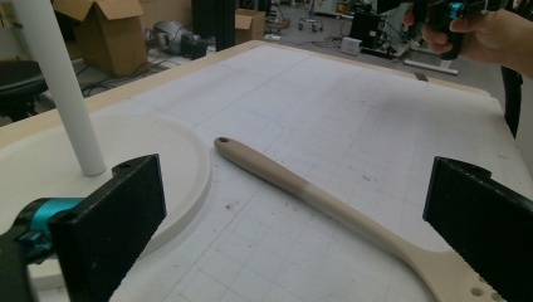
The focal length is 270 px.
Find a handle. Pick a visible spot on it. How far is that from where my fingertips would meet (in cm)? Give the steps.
Where the fingertips would meet: at (289, 169), depth: about 11.4 cm
Handle: at (234, 150), depth: about 28.5 cm
Forward = object depth - fingertip depth = 28.5 - 11.4 = 17.1 cm
Right of the fingertips: about -4.3 cm
Down from the fingertips: about -0.8 cm
Distance = sqrt(forward^2 + right^2 + down^2) = sqrt(17.1^2 + (-4.3)^2 + (-0.8)^2) = 17.7 cm
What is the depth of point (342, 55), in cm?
292.6
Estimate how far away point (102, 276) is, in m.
0.060
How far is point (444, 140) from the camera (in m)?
0.365
